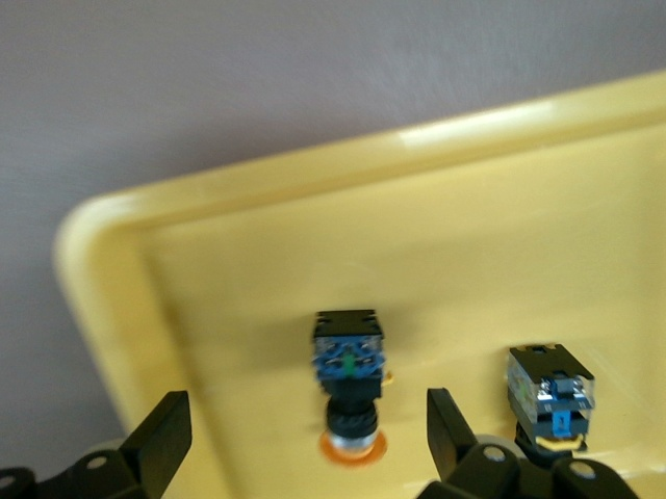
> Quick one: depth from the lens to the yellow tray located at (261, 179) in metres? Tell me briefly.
Its depth is about 0.177 meters.
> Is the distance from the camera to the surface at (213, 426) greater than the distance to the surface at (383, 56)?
Yes.
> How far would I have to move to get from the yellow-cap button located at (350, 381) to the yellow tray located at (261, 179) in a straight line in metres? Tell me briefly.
Roughly 0.108 meters in a straight line.
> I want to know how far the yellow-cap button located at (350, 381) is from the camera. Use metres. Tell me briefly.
The depth is 0.203 meters.
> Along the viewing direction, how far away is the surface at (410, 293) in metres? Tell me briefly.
Looks like 0.221 meters.
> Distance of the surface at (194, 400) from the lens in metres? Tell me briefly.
0.244 meters.
